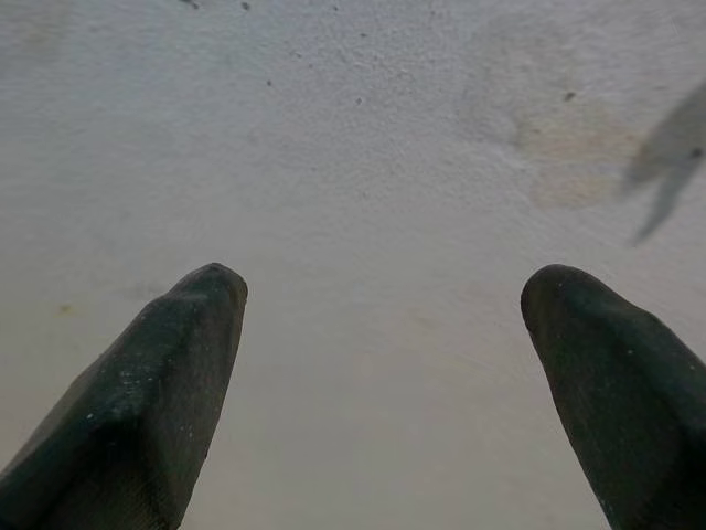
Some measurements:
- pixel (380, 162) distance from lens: 0.210 m
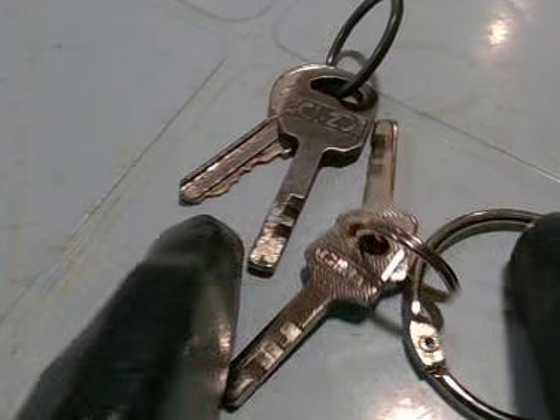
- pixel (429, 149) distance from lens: 0.126 m
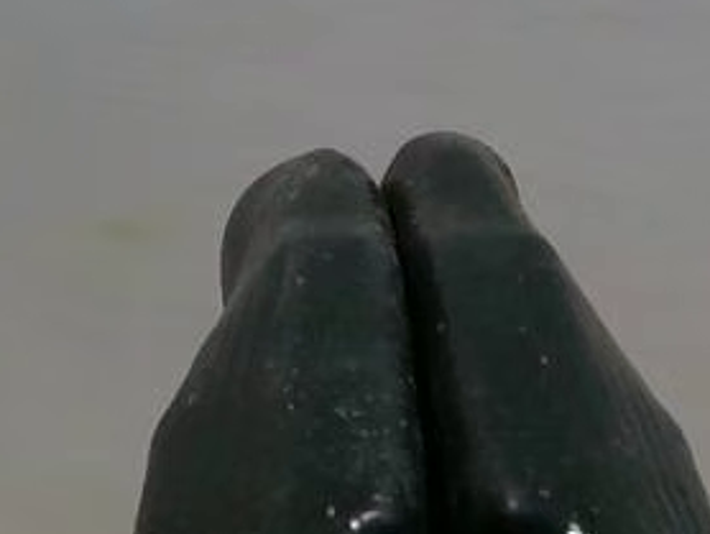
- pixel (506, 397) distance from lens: 0.064 m
